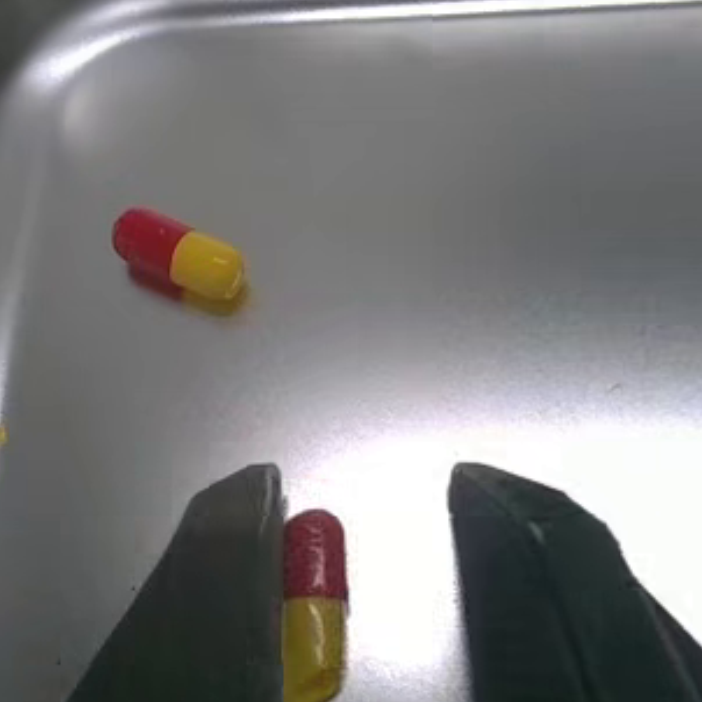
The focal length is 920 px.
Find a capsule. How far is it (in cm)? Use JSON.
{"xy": [161, 247], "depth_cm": 11.5}
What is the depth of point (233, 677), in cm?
6.4
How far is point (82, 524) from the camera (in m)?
0.107
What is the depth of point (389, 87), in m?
0.129
